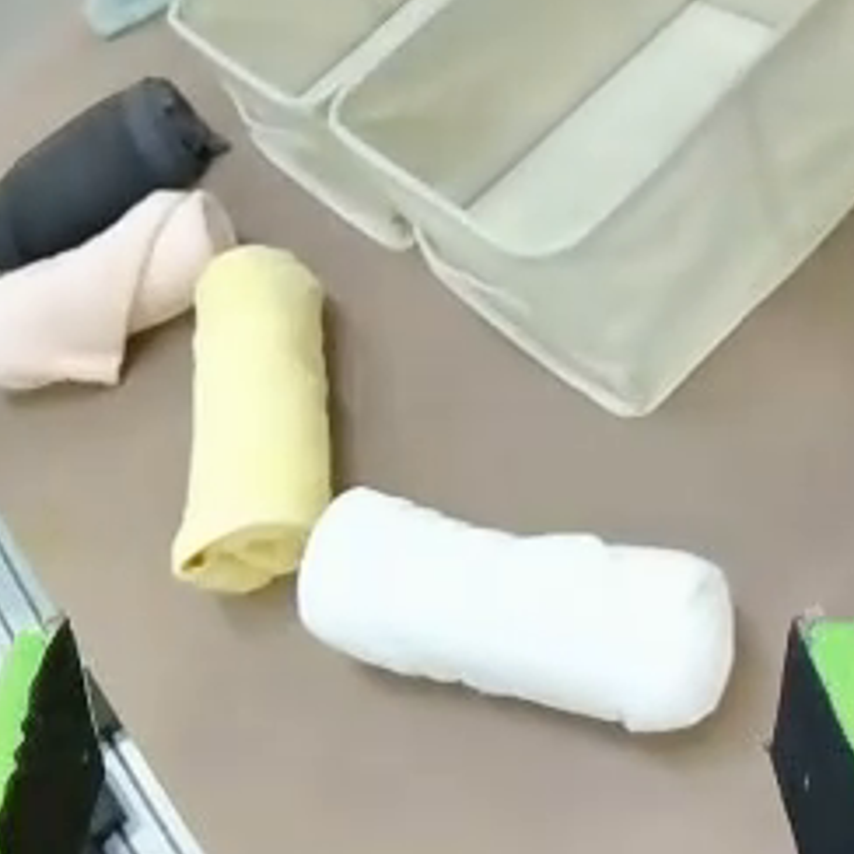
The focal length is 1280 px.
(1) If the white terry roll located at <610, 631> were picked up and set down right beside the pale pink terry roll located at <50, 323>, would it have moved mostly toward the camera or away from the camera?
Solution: away from the camera
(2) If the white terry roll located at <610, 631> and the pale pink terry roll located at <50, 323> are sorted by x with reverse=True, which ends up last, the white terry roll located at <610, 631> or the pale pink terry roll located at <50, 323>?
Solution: the pale pink terry roll
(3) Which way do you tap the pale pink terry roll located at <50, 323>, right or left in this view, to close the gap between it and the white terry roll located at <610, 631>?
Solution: right
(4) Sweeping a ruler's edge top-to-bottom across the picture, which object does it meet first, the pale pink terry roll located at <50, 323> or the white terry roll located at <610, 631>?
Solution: the pale pink terry roll
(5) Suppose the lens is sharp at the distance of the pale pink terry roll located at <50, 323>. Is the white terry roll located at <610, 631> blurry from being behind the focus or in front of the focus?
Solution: in front of the focus
